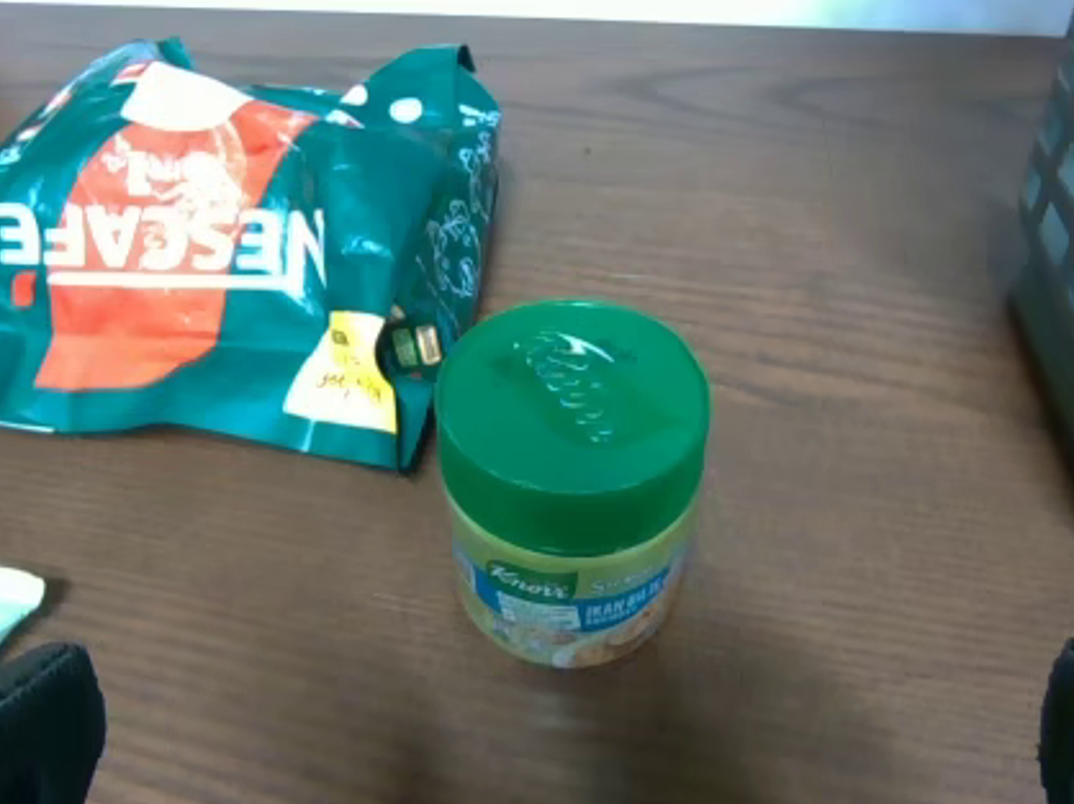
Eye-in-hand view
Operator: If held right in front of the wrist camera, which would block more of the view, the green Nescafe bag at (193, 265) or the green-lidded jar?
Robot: the green Nescafe bag
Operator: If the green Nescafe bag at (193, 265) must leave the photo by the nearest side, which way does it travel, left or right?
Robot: left
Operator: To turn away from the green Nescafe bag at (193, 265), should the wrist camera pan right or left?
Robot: right
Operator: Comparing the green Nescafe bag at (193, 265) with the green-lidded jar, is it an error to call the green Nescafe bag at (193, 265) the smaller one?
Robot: yes
